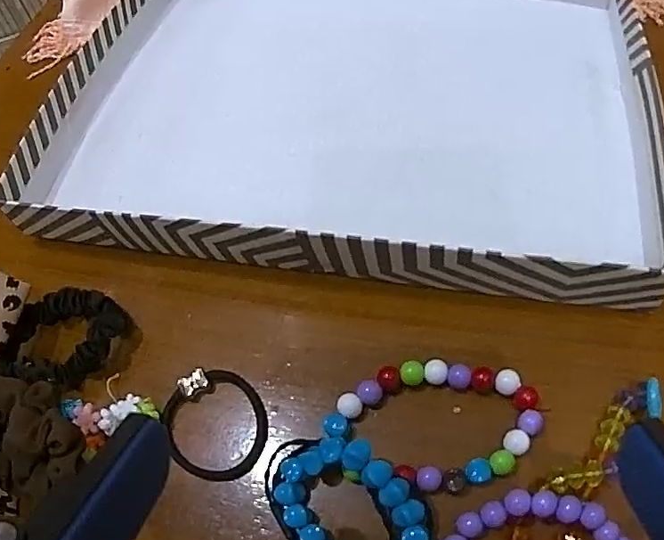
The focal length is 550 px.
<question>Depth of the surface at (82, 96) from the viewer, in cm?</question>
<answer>31.1</answer>
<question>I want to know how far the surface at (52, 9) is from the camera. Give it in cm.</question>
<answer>44.7</answer>
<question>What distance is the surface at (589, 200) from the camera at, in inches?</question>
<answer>9.2</answer>
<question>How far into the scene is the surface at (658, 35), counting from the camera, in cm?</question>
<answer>29.1</answer>
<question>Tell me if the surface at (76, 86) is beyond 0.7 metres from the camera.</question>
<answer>no</answer>
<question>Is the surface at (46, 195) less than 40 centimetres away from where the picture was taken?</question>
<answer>yes</answer>
